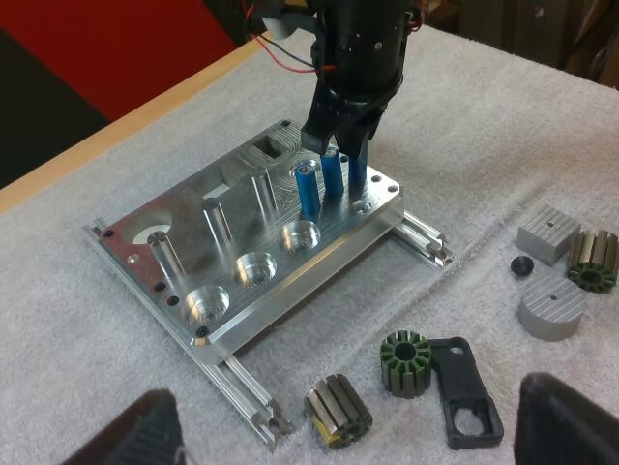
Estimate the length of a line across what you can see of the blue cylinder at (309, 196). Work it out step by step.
Real size ≈ 4.9 cm
Opposite edges: (303, 164), (313, 216)
Size in the image = √((313 - 303)² + (216 - 164)²) = 53 px
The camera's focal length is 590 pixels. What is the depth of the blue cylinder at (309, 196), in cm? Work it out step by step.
Depth = focal length · real size / size in the image = 590 · 4.9 / 53 = 54.5 cm
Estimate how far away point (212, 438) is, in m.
0.46
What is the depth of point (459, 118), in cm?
69.2
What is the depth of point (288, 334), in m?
0.52
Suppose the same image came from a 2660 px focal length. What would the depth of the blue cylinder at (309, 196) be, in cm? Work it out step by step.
Depth = focal length · real size / size in the image = 2660 · 4.9 / 53 = 245.9 cm
